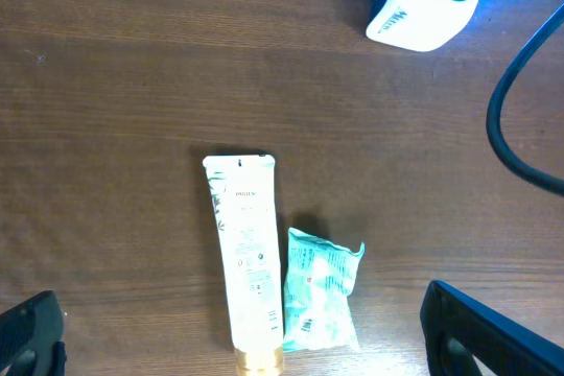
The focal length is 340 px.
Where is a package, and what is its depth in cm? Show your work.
Position in the image: (320, 282)
Edges: (319, 348), (325, 240)
Size in the image = sqrt((325 - 319)^2 + (348 - 240)^2) = 108 px
Actual size ≈ 11.4 cm
Distance from the camera = focal length * actual size / size in the image = 340 * 11.4 / 108 = 35.9 cm
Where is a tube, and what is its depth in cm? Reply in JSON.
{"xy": [240, 173], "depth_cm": 34.0}
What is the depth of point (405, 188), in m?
0.386
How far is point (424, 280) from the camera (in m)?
0.386
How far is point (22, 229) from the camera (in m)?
0.330
